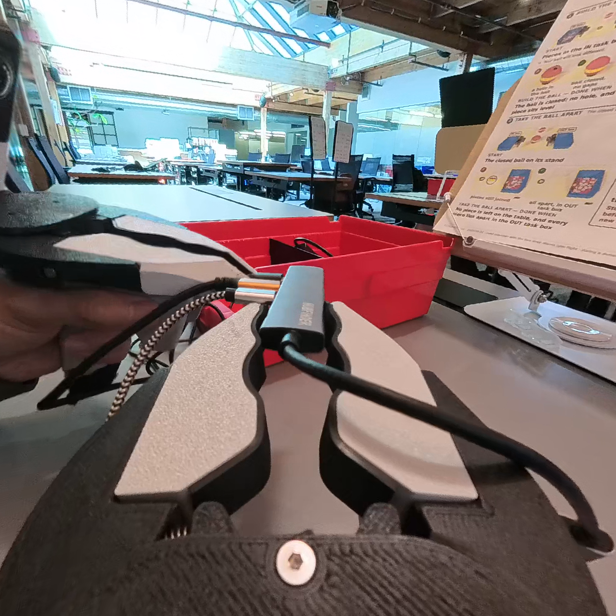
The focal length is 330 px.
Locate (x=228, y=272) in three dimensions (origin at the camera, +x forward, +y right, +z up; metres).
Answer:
(0.174, -0.042, 0.017)

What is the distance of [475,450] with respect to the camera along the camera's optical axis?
7.1 cm

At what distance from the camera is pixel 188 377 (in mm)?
88

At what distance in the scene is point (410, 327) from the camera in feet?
1.380

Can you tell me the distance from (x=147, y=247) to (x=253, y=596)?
0.163 metres

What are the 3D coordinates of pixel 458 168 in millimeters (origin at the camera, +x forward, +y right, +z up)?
(1941, 827, 758)

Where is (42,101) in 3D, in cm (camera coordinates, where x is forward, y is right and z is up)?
(503.5, -395.3, 302.5)

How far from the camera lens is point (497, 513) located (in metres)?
0.059

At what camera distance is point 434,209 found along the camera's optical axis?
225.1 centimetres

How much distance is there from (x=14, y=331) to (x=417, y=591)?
0.704 ft

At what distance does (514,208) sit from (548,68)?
6.78 inches

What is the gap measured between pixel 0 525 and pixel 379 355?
21.5 cm

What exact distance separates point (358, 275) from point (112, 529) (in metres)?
0.296

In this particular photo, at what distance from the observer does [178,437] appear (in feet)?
0.232

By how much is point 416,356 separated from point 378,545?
0.320 meters

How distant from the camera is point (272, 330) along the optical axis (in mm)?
107

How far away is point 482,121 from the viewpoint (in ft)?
5.831

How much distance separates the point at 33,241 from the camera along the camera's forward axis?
0.496 feet
